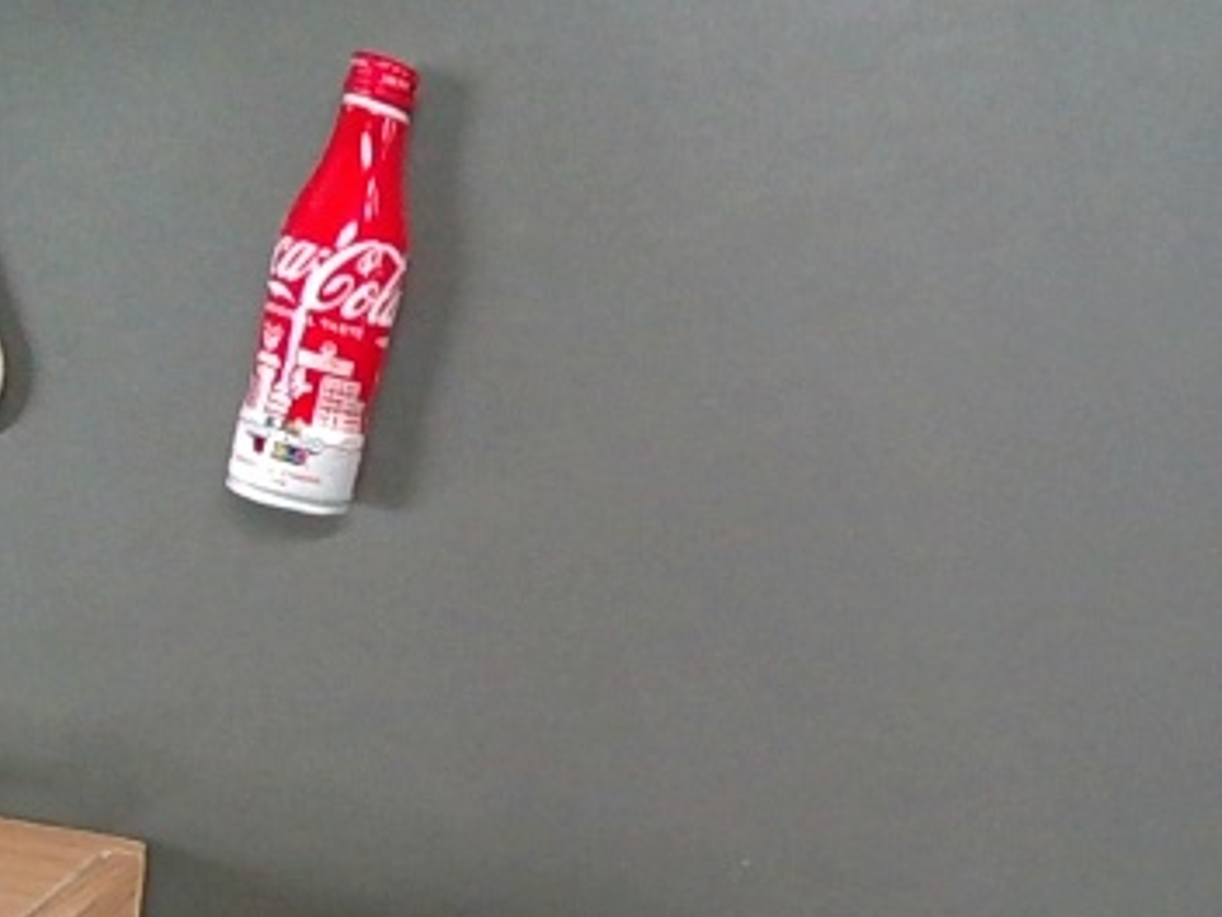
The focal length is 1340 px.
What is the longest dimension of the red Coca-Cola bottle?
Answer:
19.1 cm
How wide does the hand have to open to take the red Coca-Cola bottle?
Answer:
5.3 cm
